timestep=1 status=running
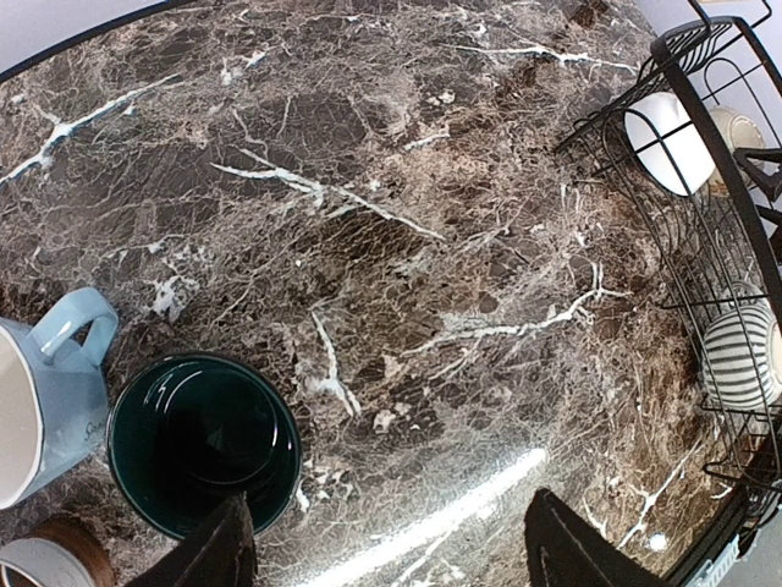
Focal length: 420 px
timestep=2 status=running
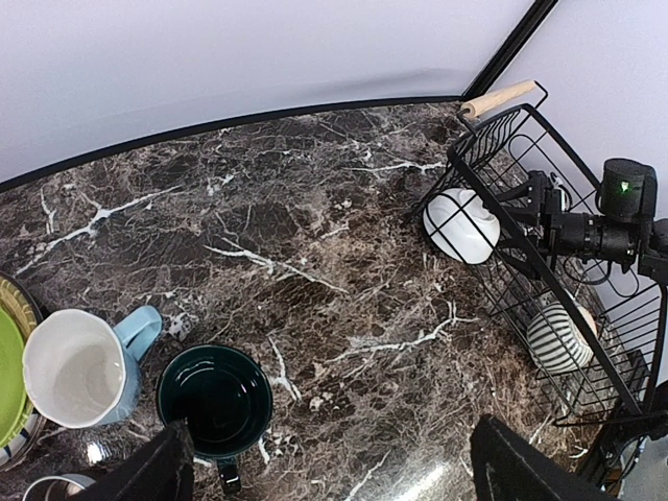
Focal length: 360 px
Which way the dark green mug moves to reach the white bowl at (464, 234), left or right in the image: right.
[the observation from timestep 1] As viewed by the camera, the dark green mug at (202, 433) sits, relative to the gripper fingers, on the left.
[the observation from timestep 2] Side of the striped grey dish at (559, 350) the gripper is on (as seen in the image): left
